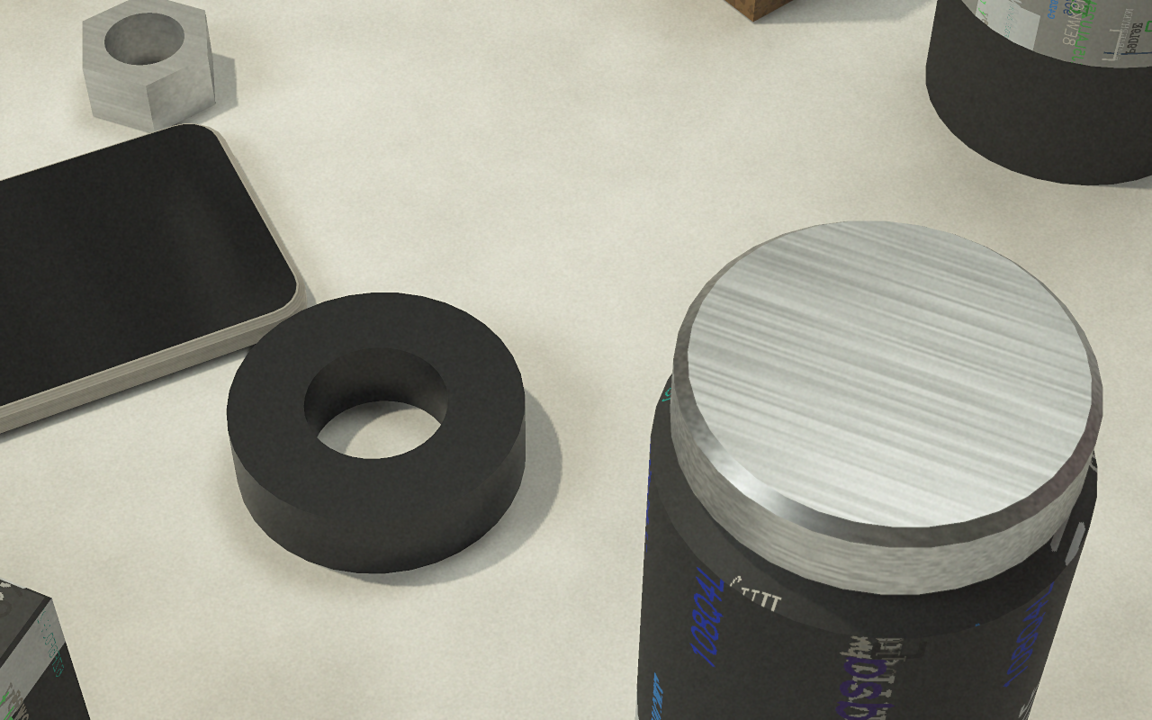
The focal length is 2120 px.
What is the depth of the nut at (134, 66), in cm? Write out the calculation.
Actual span ~ 3.3 cm
Edges: (83, 69), (212, 62)
Span in pixels = sqrt((212 - 83)**2 + (69 - 62)**2) = 129 px
Distance from the camera = focal length * actual span / span in pixels = 2120 * 3.3 / 129 = 54.2 cm
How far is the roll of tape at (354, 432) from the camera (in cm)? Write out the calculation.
Actual span ~ 6.5 cm
Edges: (229, 432), (525, 432)
Span in pixels = 525 - 229 = 296 px
Distance from the camera = focal length * actual span / span in pixels = 2120 * 6.5 / 296 = 46.6 cm
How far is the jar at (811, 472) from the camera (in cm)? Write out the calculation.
Actual span ~ 6.6 cm
Edges: (648, 464), (1096, 488)
Span in pixels = sqrt((1096 - 648)**2 + (488 - 464)**2) = 449 px
Distance from the camera = focal length * actual span / span in pixels = 2120 * 6.6 / 449 = 31.2 cm
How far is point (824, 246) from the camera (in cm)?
31.8
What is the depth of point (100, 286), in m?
0.508
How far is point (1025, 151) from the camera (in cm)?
54.2
